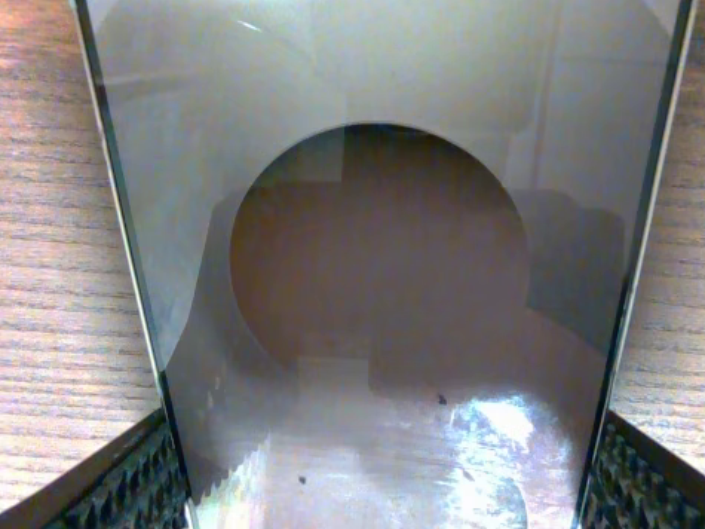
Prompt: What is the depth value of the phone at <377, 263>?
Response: 77 millimeters.

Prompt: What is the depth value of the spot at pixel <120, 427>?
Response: 103 millimeters.

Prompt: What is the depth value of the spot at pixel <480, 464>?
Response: 86 millimeters.

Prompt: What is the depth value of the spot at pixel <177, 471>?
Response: 85 millimeters.

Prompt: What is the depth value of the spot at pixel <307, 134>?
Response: 71 millimeters.

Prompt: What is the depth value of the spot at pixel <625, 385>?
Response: 88 millimeters.

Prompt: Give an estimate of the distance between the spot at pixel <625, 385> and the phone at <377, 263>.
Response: 55 millimeters.

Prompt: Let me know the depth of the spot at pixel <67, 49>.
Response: 75 millimeters.

